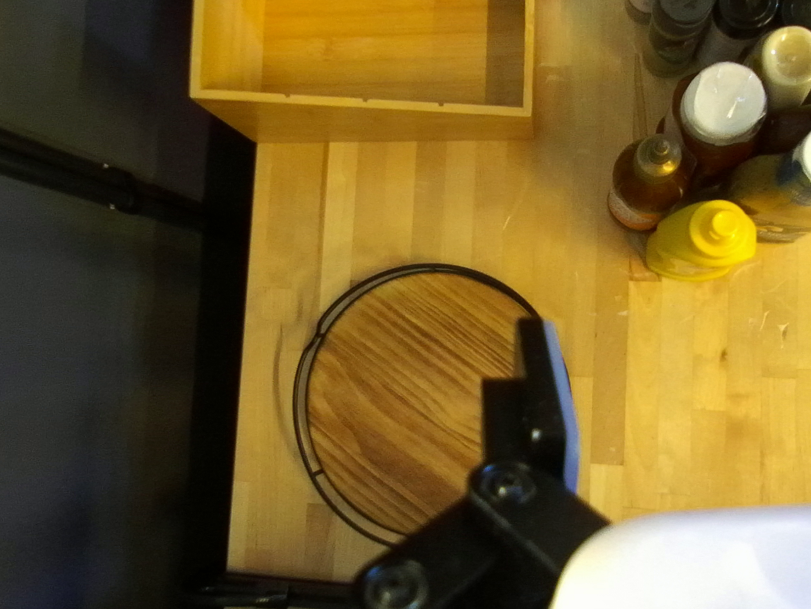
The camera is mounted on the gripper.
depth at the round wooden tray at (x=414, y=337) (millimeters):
654
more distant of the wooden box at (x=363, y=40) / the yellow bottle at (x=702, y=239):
wooden box
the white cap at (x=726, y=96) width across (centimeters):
6
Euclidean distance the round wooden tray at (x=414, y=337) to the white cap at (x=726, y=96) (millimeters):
317
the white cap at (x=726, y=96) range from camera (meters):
0.51
